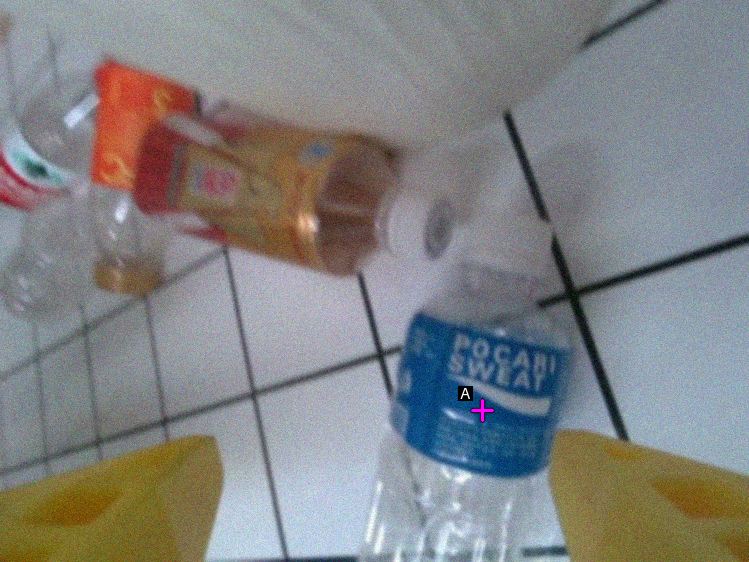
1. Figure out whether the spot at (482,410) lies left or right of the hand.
Right, as far as I can tell.
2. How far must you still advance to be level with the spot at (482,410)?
Roughly 2 inches.
